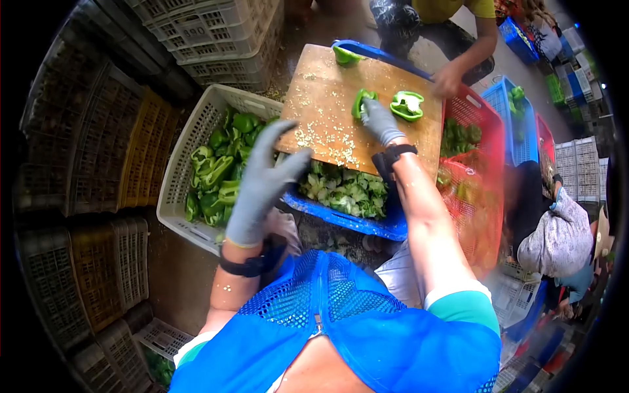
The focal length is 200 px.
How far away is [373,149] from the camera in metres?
0.511

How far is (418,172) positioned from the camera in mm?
320

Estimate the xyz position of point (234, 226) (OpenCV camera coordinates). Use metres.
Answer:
(-0.106, 0.048, 0.243)

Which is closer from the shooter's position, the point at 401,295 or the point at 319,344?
the point at 319,344

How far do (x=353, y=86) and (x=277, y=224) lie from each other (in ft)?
1.392

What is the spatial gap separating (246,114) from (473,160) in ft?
2.941

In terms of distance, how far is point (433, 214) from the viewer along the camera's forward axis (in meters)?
0.282

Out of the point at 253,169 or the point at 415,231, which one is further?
the point at 415,231

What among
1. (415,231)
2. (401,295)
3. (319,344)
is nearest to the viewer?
(319,344)

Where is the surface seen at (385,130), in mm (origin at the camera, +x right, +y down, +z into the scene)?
(142, -122, 387)

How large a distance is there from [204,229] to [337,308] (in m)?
0.534

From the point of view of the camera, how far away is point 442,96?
0.530 metres

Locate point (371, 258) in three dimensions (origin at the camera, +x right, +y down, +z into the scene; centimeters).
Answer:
(23.3, 29.4, 80.2)

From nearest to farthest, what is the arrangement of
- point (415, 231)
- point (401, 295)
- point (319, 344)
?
point (319, 344) → point (415, 231) → point (401, 295)

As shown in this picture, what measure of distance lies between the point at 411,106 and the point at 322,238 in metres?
0.576

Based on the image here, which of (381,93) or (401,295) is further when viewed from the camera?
(381,93)

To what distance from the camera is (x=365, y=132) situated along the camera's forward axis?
509 millimetres

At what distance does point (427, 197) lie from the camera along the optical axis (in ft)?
0.975

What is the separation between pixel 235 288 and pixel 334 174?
19.94 inches

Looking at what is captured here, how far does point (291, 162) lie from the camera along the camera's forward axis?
242mm

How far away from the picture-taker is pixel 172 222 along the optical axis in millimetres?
512

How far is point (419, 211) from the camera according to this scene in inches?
11.76

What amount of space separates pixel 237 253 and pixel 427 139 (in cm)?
55.8
